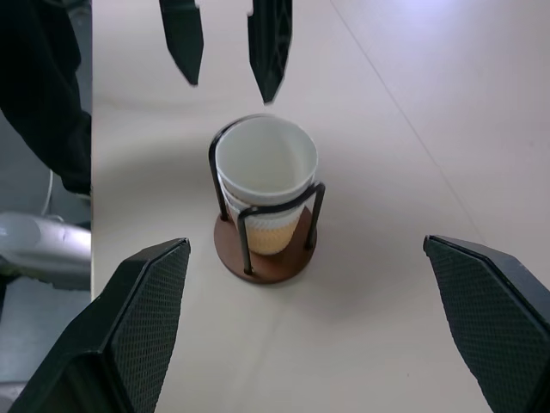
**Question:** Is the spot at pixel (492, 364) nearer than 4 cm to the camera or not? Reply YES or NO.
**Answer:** NO.

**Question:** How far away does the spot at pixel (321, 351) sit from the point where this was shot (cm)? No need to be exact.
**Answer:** Close to 30 cm.

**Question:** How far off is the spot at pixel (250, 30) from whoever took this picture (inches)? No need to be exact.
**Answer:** Approximately 7 in.

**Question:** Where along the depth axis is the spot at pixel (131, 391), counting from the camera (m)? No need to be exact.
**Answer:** Approximately 0.06 m.

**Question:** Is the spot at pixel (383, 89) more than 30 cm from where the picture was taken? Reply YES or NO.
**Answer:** YES.

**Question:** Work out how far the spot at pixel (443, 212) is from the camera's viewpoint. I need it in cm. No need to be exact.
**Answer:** It's roughly 37 cm from the lens.

